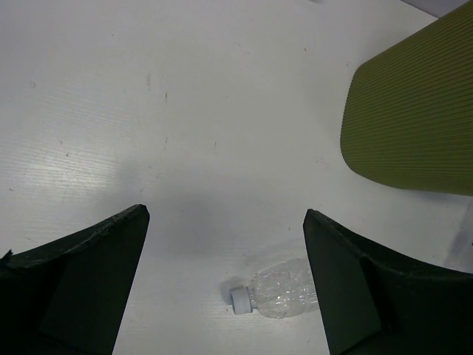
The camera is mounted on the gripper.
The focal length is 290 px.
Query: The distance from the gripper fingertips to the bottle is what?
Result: The bottle is 30.5 cm away.
